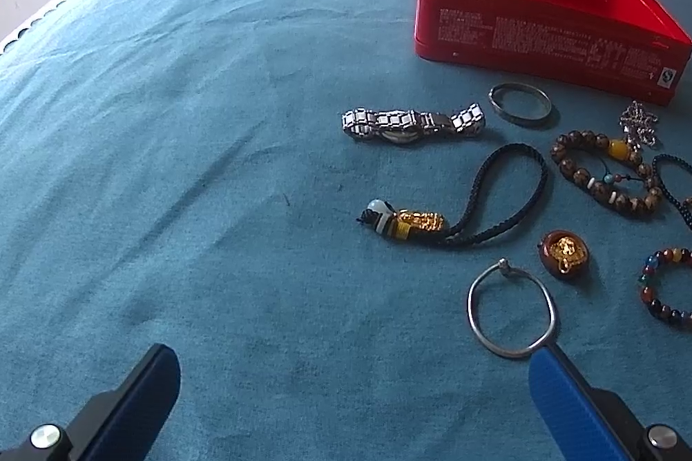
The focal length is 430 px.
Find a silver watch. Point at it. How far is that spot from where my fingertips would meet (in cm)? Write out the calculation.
Where the fingertips would meet: at (353, 342), depth ≈ 13.1 cm
Silver watch: at (400, 126), depth ≈ 26.0 cm
Ahead = object depth - fingertip depth = 26.0 - 13.1 = 12.9 cm
Right of the fingertips ≈ 2.9 cm
Down from the fingertips ≈ -10.1 cm
Total distance = √(ahead² + right² + down²) = √(12.9² + 2.9² + (-10.1)²) = 16.6 cm
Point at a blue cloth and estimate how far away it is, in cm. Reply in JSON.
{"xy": [151, 173], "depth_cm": 25.2}
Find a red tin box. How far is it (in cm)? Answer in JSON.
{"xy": [512, 5], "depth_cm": 27.1}
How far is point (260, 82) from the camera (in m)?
0.306
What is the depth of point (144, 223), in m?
0.229
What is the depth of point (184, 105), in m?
0.293
